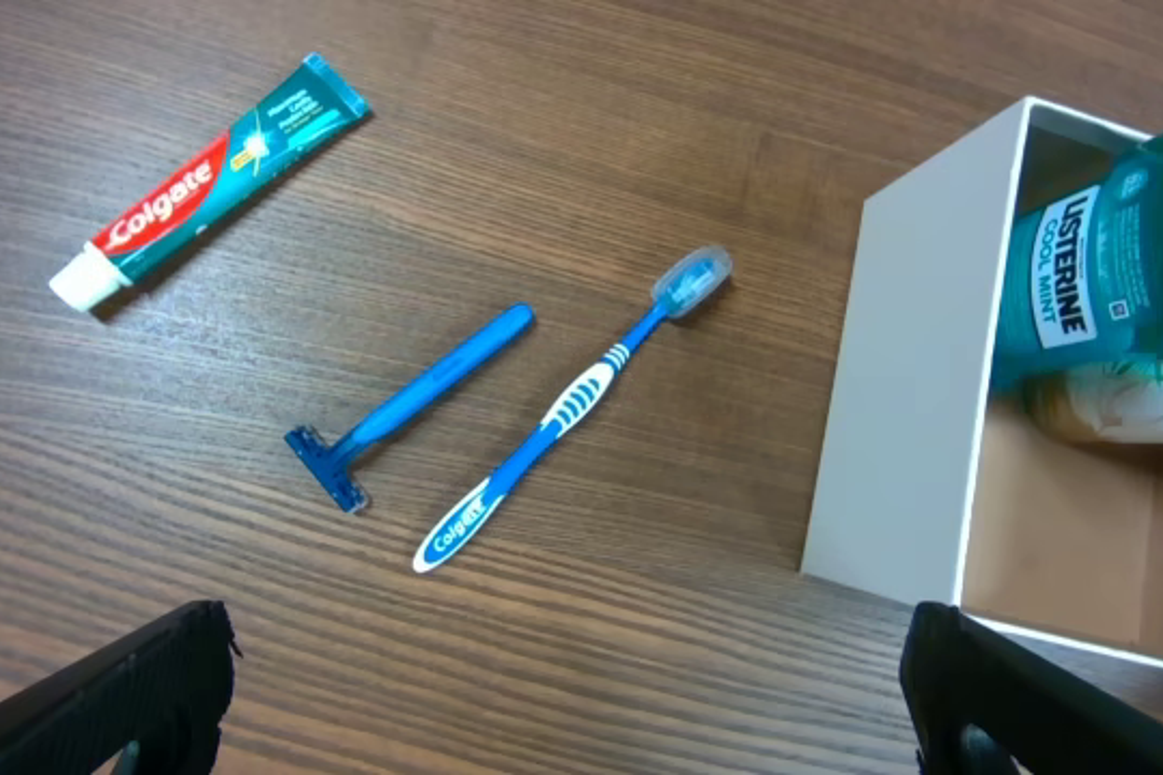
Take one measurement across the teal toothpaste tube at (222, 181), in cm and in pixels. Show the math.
Physical size ≈ 14.2 cm
Edges: (75, 307), (343, 79)
Apparent size = √((343 - 75)² + (307 - 79)²) = 352 px
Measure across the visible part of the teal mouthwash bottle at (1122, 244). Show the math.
Physical size ≈ 6.0 cm
Edges: (1111, 169), (1140, 358)
Apparent size = √((1140 - 1111)² + (358 - 169)²) = 191 px
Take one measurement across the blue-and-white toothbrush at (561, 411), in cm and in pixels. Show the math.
Physical size ≈ 18.7 cm
Edges: (414, 562), (723, 248)
Apparent size = √((723 - 414)² + (562 - 248)²) = 441 px
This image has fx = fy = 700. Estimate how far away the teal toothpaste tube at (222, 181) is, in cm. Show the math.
Depth = focal length · physical size / apparent size = 700 · 14.2 / 352 = 28.2 cm
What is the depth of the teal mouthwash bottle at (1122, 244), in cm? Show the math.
Depth = focal length · physical size / apparent size = 700 · 6.0 / 191 = 22.0 cm
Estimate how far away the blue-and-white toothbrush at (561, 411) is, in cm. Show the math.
Depth = focal length · physical size / apparent size = 700 · 18.7 / 441 = 29.7 cm
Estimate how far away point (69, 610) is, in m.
0.27
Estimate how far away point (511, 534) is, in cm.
29.8
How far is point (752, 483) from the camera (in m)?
0.32
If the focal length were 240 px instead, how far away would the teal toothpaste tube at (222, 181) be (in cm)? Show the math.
Depth = focal length · physical size / apparent size = 240 · 14.2 / 352 = 9.7 cm
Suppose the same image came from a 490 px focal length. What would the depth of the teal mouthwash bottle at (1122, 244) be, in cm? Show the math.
Depth = focal length · physical size / apparent size = 490 · 6.0 / 191 = 15.4 cm
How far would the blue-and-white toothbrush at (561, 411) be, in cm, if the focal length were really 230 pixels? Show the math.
Depth = focal length · physical size / apparent size = 230 · 18.7 / 441 = 9.8 cm
